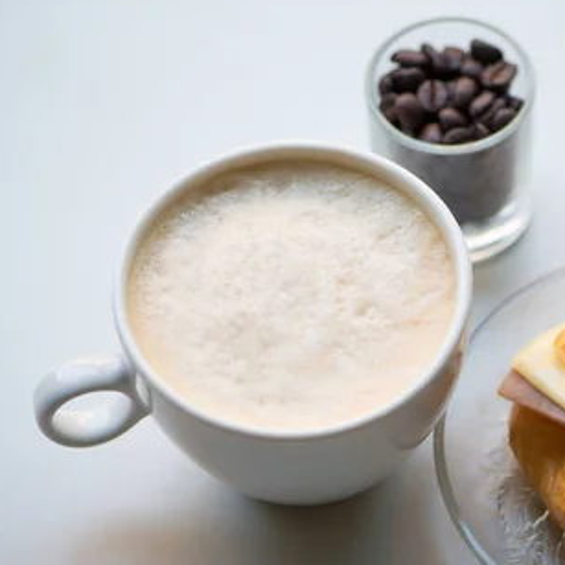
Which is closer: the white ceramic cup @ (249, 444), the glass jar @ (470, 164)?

the white ceramic cup

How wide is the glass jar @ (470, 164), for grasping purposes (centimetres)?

4.7 centimetres

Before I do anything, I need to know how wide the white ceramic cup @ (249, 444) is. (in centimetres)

9.9 centimetres

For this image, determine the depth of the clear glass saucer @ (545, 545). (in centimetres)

62.3 centimetres

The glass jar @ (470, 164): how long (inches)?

3.1 inches

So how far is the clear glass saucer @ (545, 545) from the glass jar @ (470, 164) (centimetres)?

12.8 centimetres

